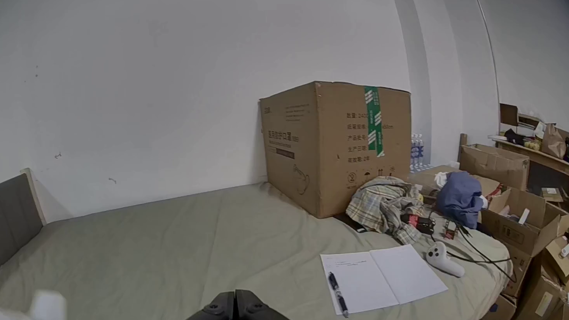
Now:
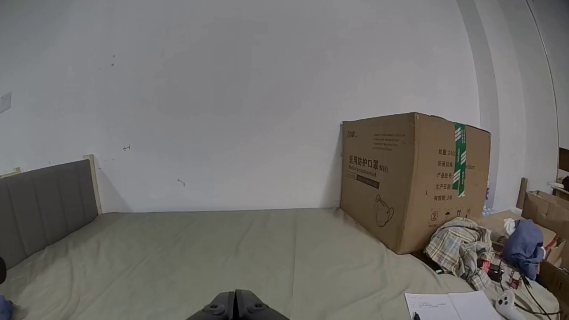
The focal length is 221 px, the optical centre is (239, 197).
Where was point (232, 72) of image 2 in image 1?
[147, 66]
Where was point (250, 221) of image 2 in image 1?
[178, 207]
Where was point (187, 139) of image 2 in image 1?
[112, 138]
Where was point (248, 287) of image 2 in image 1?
[169, 267]
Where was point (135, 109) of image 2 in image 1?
[61, 116]
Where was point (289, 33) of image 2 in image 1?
[201, 20]
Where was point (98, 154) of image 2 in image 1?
[34, 166]
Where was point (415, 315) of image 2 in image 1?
[331, 274]
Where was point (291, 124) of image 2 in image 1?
[209, 109]
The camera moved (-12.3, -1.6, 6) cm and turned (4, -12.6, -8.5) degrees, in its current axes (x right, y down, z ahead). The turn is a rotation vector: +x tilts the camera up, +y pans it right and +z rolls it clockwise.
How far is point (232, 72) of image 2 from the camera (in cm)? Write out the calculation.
In image 1: (147, 66)
Lens distortion: too large to triangulate
Estimated depth ≈ 107.7 cm
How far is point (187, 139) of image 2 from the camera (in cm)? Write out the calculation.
In image 1: (112, 138)
Lens distortion: too large to triangulate
Estimated depth ≈ 118.0 cm
